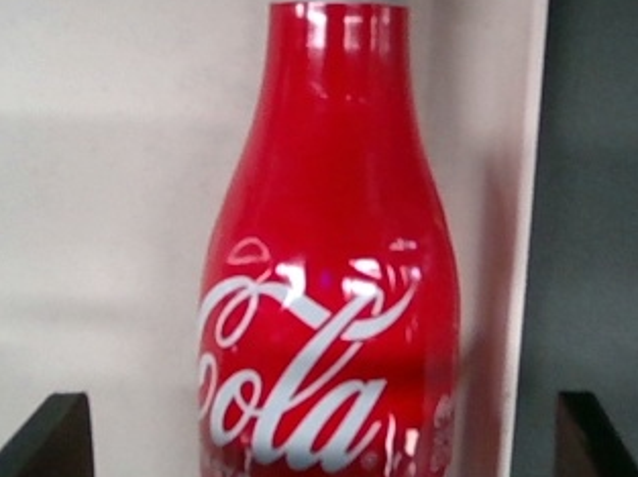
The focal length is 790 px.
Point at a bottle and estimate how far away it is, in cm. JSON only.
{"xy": [329, 288], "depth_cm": 14.2}
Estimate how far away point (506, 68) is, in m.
0.18
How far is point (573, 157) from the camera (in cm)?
18.7
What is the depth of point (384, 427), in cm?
14.4
